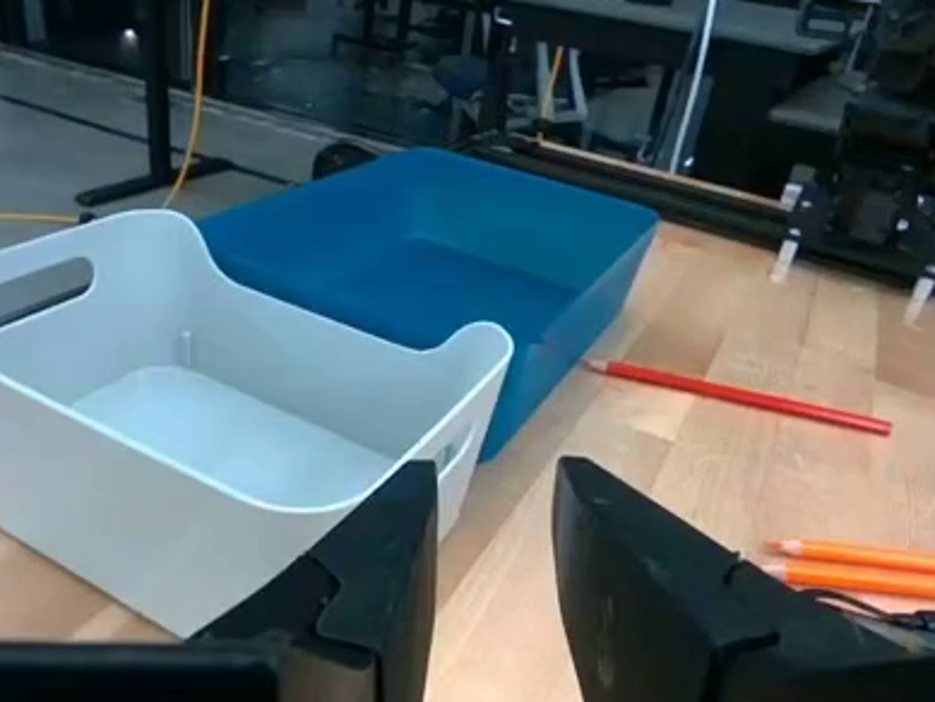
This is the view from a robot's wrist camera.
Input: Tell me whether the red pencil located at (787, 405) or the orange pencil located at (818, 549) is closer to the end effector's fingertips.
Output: the orange pencil
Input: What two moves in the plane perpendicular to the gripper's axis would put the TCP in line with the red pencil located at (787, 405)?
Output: 7.5 inches right, then 4.6 inches down
